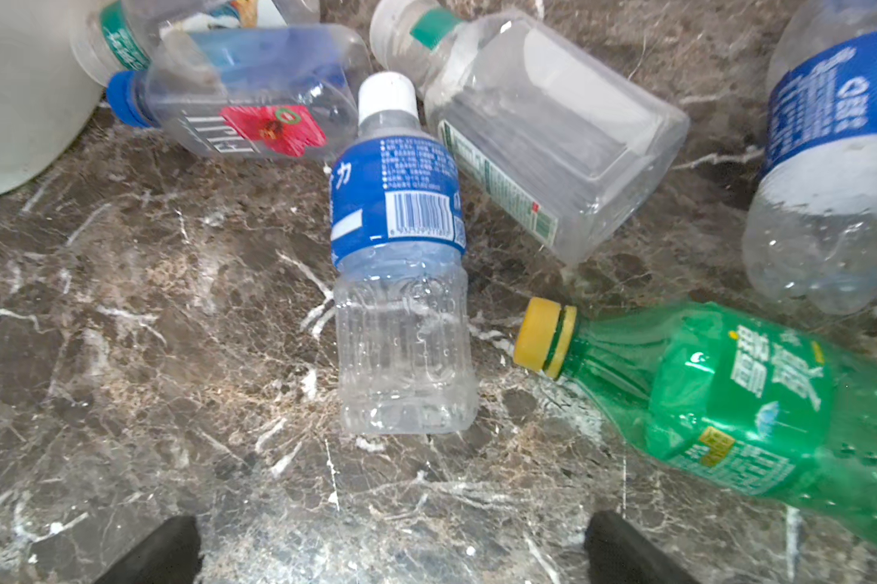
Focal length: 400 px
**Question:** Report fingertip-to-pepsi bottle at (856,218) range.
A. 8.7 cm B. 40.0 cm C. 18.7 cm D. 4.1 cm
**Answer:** C. 18.7 cm

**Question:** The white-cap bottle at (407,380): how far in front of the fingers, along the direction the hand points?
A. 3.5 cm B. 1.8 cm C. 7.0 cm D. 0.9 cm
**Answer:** C. 7.0 cm

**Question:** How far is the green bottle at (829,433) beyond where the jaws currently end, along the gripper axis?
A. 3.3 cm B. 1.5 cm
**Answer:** A. 3.3 cm

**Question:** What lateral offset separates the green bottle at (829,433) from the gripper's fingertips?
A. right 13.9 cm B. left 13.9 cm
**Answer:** A. right 13.9 cm

